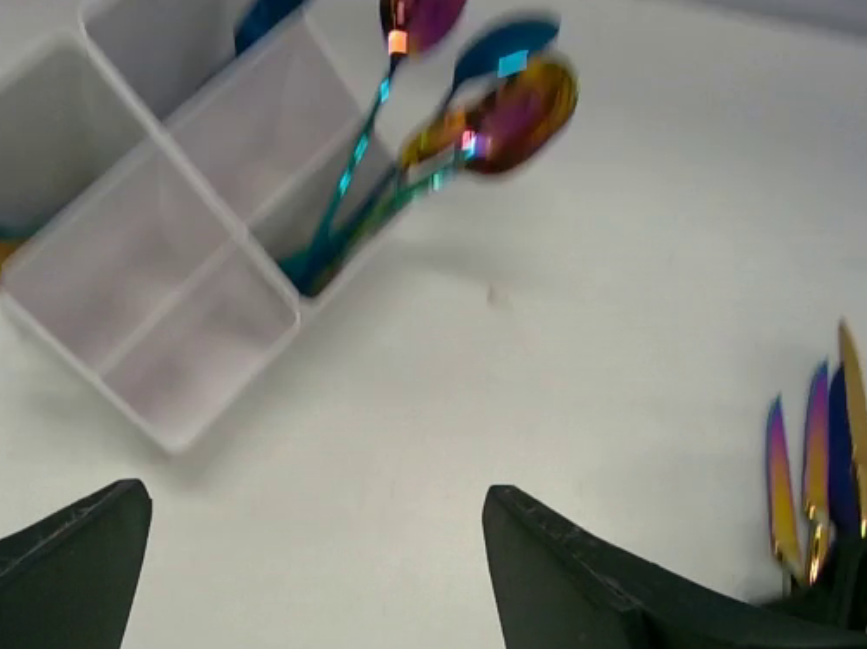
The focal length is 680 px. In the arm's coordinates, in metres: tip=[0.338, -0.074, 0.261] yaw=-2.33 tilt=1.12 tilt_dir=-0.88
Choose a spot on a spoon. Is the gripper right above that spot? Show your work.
Spoon: pixel (418, 21)
Going straight down, the gripper lands at: (228, 540)
Error right in the picture: about 0.064 m
Error up in the picture: about 0.225 m
Picture right, in the arm's axes = (cos(yaw), sin(yaw)) = (cos(-2.33), sin(-2.33)) = (-0.688, -0.725)
Picture up, in the arm's axes = (-sin(yaw), cos(yaw)) = (0.725, -0.688)
Move = error right * picture right + error up * picture up = 0.064 * (-0.688, -0.725) + 0.225 * (0.725, -0.688) = (0.119, -0.201) m
New position = tip + move = (0.338, -0.074) + (0.119, -0.201) = (0.457, -0.275) m
Distance to move = sqrt(0.119^2 + (-0.201)^2) = 0.234 m
Lined up (within 0.02 m)? 0.234 >= 0.02, so no
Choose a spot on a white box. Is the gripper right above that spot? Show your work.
White box: pixel (171, 163)
Going straight down, the gripper lands at: (228, 540)
Error right in the picture: about -0.040 m
Error up in the picture: about 0.157 m
Picture right, in the arm's axes = (cos(yaw), sin(yaw)) = (cos(-2.33), sin(-2.33)) = (-0.688, -0.725)
Picture up, in the arm's axes = (-sin(yaw), cos(yaw)) = (0.725, -0.688)
Move = error right * picture right + error up * picture up = -0.040 * (-0.688, -0.725) + 0.157 * (0.725, -0.688) = (0.141, -0.079) m
New position = tip + move = (0.338, -0.074) + (0.141, -0.079) = (0.479, -0.153) m
Distance to move = sqrt(0.141^2 + (-0.079)^2) = 0.162 m
Lined up (within 0.02 m)? 0.162 >= 0.02, so no
